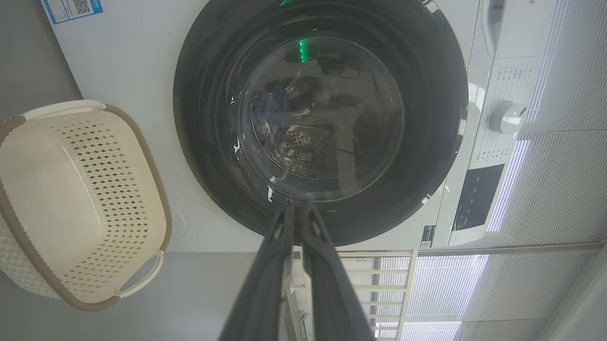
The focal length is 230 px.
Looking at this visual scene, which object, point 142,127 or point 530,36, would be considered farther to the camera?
point 142,127

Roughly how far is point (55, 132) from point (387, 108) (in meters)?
0.542

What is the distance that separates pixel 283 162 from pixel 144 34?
306mm

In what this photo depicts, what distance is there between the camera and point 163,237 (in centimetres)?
44.2

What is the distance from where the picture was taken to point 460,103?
1.076 ft

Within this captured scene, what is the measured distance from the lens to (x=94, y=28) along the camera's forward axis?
13.80 inches

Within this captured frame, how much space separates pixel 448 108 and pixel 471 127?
0.261 ft

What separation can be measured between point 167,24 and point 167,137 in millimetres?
187

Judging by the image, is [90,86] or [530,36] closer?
[530,36]

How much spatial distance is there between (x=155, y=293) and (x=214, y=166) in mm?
426

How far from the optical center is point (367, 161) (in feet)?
1.357

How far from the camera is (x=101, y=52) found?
1.203ft

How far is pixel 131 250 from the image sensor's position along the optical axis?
0.422 m

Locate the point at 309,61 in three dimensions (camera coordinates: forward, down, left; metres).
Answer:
(0.365, -0.165, -0.011)

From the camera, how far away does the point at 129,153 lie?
16.10 inches

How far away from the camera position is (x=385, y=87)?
36.5 cm

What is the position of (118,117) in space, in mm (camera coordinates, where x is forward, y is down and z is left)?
(363, -78, 297)

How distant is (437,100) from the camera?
33.4 centimetres

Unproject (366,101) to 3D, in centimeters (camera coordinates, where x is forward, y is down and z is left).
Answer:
(38.2, -10.6, -10.6)

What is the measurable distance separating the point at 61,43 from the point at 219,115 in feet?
0.997

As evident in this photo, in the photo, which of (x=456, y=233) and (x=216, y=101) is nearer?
(x=216, y=101)
